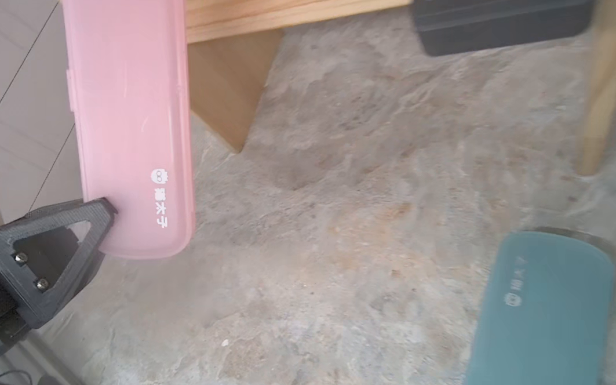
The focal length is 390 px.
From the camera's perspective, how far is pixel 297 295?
0.425 meters

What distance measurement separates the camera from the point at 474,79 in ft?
1.386

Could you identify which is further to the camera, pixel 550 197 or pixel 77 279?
pixel 550 197

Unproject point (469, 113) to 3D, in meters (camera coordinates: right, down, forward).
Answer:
(0.160, -0.074, 0.413)

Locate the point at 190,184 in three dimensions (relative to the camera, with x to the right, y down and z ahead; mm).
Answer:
(-89, -6, 280)

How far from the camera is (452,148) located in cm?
40.7

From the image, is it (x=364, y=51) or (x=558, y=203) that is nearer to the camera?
(x=558, y=203)

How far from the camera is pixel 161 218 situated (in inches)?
10.65

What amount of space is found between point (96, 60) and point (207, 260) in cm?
30.2

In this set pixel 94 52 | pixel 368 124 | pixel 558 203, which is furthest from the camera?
pixel 368 124

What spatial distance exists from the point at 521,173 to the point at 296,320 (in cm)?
25.2

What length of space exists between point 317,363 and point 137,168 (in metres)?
0.249

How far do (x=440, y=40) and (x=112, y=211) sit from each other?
0.226 m

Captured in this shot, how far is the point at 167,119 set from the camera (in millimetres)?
260

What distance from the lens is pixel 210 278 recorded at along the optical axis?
488 millimetres

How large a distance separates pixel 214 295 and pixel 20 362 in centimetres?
39.4

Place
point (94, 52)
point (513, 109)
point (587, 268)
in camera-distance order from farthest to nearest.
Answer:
1. point (513, 109)
2. point (587, 268)
3. point (94, 52)

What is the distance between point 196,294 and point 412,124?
0.323 meters

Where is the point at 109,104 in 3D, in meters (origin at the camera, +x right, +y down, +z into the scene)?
(-0.137, -0.056, 0.253)

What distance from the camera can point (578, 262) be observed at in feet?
1.039

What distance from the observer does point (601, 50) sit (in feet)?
0.767

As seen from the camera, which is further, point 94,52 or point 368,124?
point 368,124

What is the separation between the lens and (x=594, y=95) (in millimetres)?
265
